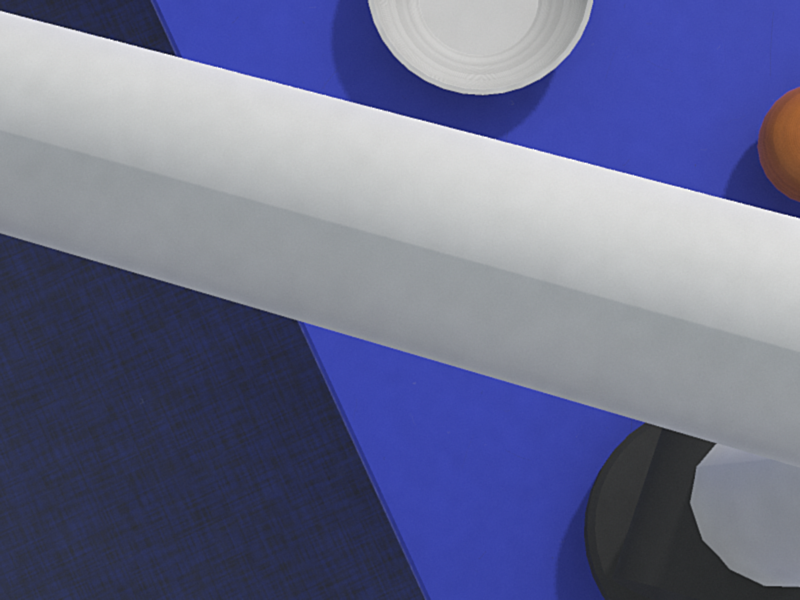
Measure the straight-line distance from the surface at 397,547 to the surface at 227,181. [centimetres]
160.2 centimetres
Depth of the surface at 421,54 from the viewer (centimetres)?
169.4 centimetres
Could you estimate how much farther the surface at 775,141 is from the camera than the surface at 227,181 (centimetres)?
61.6 centimetres
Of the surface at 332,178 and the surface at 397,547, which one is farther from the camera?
the surface at 397,547
